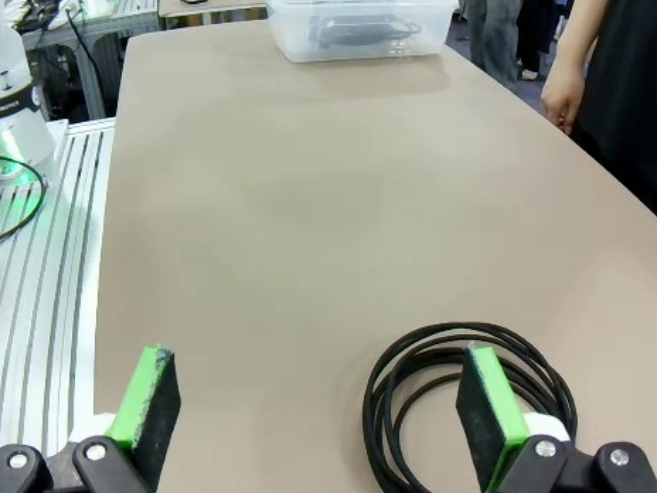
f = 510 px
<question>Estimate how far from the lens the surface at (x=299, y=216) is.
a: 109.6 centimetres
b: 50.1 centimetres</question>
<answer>b</answer>
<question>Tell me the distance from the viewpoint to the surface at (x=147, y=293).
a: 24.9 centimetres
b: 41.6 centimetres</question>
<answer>b</answer>
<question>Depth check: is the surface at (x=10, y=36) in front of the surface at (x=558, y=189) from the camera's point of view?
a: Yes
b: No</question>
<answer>b</answer>
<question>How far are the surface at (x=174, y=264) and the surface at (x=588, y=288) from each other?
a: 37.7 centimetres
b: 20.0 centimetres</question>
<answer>a</answer>
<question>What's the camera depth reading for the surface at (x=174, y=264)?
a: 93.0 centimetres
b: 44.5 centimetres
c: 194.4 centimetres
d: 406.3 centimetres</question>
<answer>b</answer>
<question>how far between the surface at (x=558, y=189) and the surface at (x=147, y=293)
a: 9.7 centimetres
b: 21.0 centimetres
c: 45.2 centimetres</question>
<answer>c</answer>
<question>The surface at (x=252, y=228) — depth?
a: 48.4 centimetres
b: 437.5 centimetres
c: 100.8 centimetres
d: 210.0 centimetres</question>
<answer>a</answer>
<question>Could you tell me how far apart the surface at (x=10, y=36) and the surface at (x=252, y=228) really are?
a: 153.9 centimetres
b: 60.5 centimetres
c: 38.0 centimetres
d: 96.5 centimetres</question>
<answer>b</answer>
